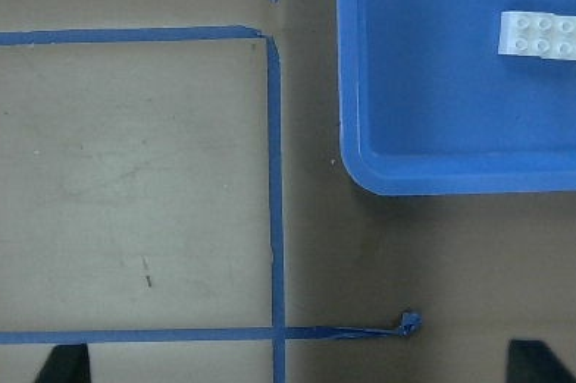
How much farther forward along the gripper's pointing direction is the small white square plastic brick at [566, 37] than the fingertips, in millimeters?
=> 349 millimeters.
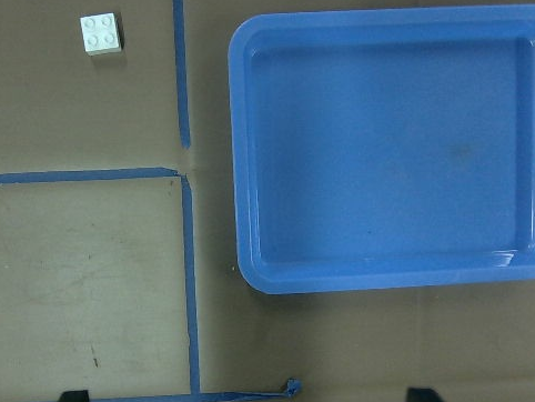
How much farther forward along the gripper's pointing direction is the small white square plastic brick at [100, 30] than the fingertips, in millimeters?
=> 355 millimeters.
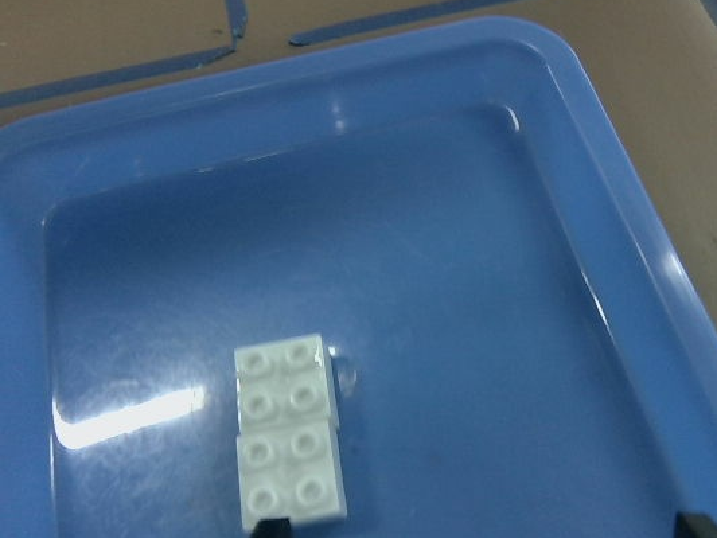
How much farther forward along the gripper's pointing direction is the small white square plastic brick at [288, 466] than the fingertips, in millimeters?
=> 50 millimeters.
